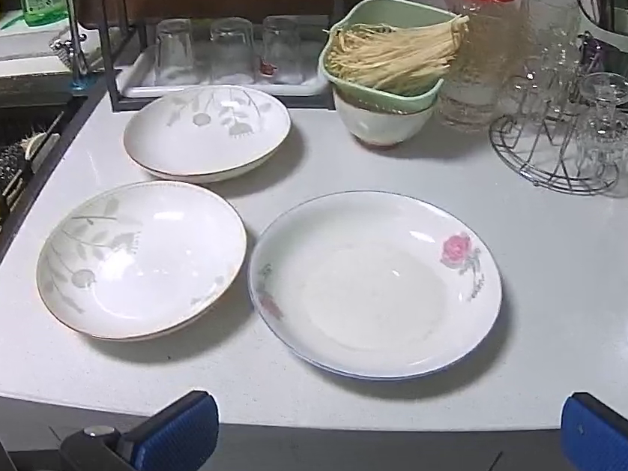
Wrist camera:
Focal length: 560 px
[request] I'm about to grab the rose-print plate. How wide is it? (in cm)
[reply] 19.8
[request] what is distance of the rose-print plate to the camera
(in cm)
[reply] 46.8
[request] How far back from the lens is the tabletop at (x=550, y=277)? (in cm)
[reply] 50.6
